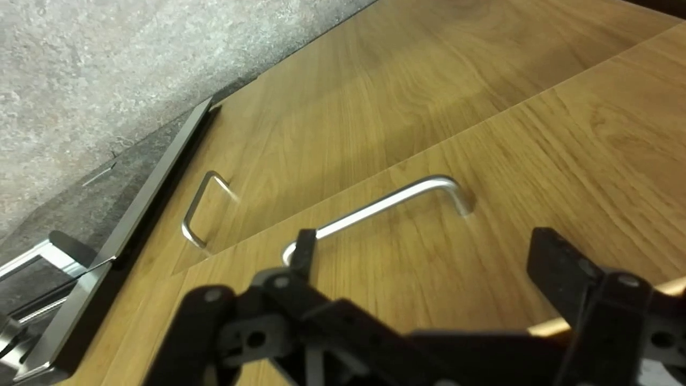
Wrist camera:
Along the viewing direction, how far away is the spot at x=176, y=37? 94.1 centimeters
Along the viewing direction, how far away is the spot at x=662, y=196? 16.5 centimeters
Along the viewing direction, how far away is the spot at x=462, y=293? 18.4 centimeters
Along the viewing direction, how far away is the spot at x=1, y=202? 120.6 centimeters
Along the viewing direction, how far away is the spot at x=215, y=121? 75.9 centimeters
